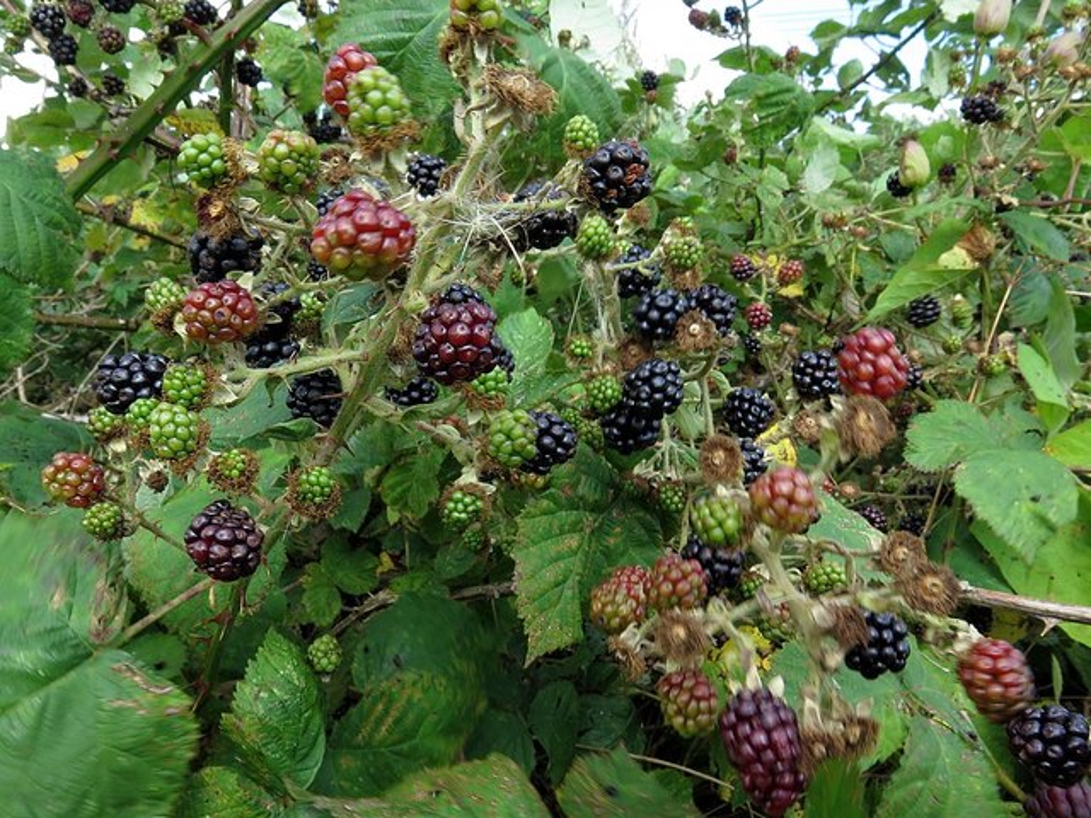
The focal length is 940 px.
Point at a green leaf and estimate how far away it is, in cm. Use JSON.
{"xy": [573, 551], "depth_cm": 27.9}
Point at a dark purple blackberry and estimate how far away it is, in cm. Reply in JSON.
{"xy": [224, 542], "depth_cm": 23.2}
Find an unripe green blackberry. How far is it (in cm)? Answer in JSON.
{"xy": [375, 103], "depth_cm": 21.6}
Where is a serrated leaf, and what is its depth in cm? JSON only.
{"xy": [278, 714], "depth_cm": 24.5}
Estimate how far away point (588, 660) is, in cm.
32.6
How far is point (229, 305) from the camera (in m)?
0.237
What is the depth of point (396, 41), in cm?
33.8
